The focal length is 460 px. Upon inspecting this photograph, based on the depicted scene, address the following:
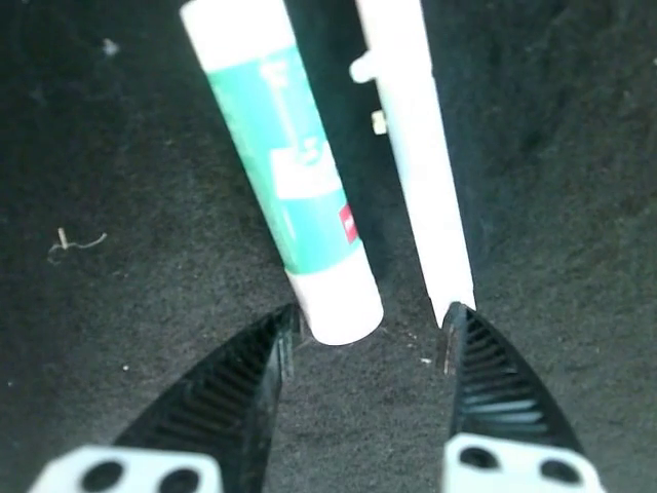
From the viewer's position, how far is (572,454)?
0.076 metres

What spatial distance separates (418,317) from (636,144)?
0.253ft

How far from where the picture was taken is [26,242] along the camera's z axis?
0.417 feet

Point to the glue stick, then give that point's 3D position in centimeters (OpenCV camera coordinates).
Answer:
[288, 175], at (-1.2, -1.7, 10.8)

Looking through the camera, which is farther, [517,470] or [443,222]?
[443,222]

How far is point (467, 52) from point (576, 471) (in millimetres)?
92

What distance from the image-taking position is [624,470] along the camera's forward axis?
178mm

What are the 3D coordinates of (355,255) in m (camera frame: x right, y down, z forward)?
(0.004, 0.002, 0.124)

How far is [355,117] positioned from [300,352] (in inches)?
2.95

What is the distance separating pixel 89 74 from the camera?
111 millimetres

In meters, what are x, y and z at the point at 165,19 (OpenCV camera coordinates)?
(-0.040, -0.053, 0.107)

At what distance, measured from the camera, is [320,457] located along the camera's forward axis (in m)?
0.166

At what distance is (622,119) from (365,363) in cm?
10.1

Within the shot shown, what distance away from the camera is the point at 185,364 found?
0.482 ft

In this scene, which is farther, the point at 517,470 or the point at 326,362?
the point at 326,362

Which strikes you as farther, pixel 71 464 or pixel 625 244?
pixel 625 244

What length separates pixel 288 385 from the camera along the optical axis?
0.153 meters

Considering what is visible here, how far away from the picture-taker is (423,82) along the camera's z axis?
10.7 cm

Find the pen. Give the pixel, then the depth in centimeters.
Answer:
(416, 154), 11.4 centimeters
